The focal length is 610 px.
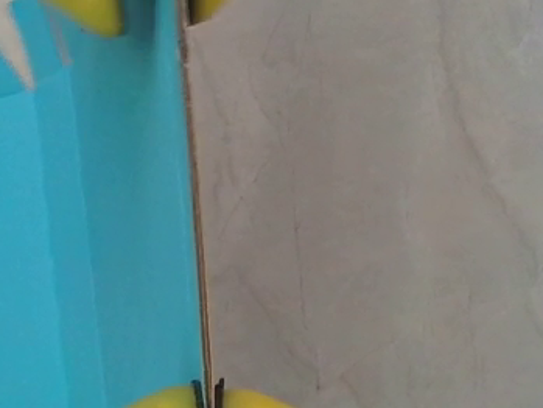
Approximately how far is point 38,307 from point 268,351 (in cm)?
13.8

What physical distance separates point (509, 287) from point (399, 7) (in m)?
0.212

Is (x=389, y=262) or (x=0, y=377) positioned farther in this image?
(x=389, y=262)

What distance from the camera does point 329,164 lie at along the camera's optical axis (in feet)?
1.327

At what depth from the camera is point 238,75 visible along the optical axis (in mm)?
395

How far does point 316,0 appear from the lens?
0.429 meters

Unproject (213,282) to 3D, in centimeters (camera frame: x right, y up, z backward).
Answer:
(-3.4, -4.6, -35.9)

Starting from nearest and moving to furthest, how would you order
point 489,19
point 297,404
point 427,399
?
point 297,404 → point 427,399 → point 489,19

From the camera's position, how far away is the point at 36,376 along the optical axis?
285mm

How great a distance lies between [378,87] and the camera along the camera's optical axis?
1.418 feet

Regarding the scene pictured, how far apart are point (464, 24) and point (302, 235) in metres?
0.217

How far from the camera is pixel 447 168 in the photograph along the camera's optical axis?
0.438 m

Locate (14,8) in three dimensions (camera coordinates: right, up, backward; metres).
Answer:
(-0.152, 0.116, -0.346)

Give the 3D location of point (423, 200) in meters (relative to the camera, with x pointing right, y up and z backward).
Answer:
(0.101, 0.003, -0.425)

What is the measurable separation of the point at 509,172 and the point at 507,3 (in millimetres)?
138

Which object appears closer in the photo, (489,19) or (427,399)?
(427,399)

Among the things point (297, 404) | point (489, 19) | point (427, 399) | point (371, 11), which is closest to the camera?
point (297, 404)

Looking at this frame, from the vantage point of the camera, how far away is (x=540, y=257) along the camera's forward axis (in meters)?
0.450

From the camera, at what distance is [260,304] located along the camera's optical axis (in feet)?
1.203

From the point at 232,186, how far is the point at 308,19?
0.441 feet

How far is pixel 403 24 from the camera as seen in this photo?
1.486ft

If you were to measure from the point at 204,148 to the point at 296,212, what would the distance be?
0.070 m

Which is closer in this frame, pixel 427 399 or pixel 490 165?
pixel 427 399
